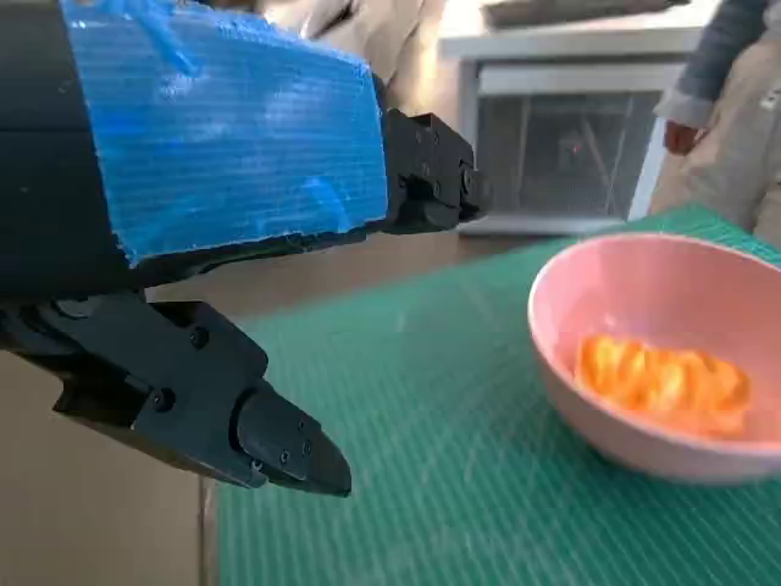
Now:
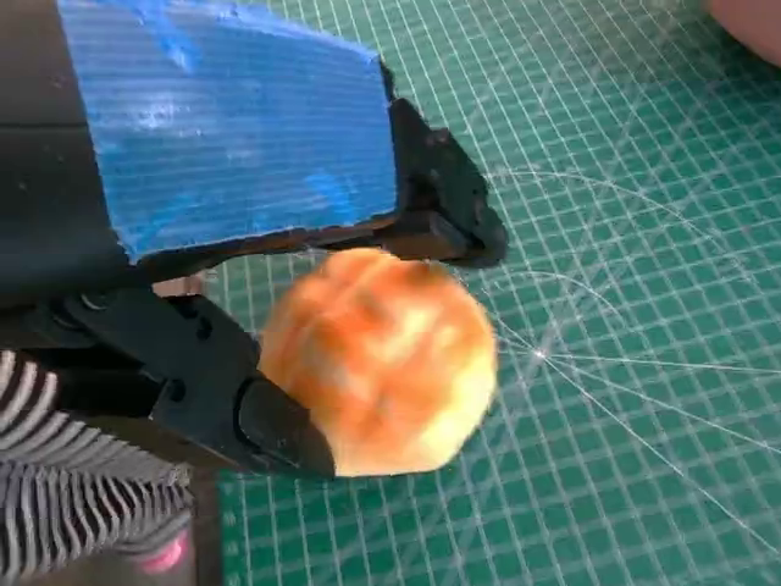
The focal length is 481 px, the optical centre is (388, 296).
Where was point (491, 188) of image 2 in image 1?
[433, 544]
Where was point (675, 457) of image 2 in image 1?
out of view
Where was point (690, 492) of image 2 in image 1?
out of view
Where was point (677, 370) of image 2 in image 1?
out of view
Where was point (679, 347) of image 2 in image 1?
out of view
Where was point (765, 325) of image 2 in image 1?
out of view
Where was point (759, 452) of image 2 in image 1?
out of view
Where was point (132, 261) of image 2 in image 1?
on the gripper
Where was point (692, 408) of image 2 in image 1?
out of view
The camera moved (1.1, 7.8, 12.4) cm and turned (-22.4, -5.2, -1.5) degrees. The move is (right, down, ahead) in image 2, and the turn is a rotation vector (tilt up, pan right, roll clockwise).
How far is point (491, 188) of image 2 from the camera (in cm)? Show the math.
Match in image 1: (433, 544)
Lens distortion: small
Corrected for the turn = (433, 544) rotated by (22.4, 5.2, 1.5) degrees = (467, 340)
Shift in y = 340 − 188 = 152 px
Pixels from centre = 340 − 296 = 44 px
Depth = (focal length × move down − pixels from centre × move ahead) / shift = (481 × 7.8 − 44 × 12.4) / 152 = (3751.8 − 545.6) / 152 = 3206.2 / 152 = 21.1 cm
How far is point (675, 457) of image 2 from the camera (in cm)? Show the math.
Match in image 1: out of view, so can't triangulate
Depth by eye ≈ 15.2 cm
